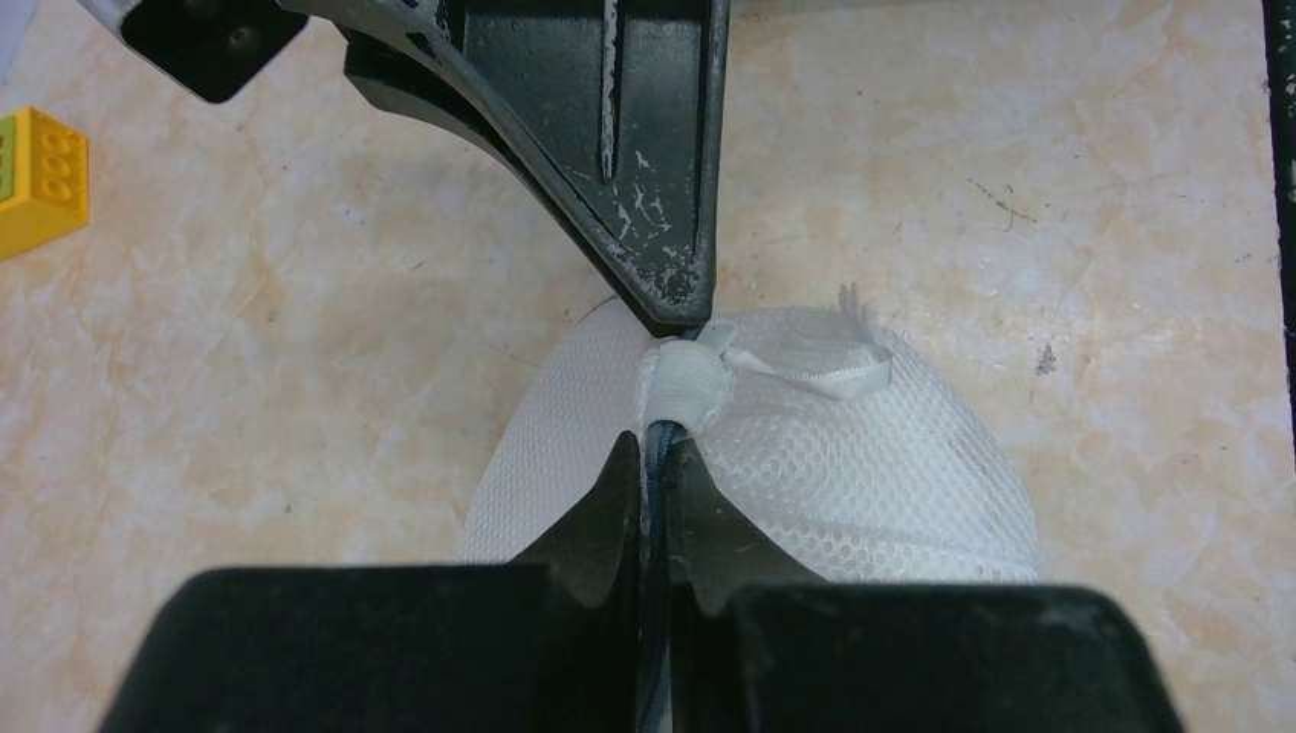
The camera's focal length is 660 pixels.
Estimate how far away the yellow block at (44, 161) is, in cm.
37.9
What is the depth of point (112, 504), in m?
0.33
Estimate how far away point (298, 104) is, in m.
0.37
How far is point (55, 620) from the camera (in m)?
0.32
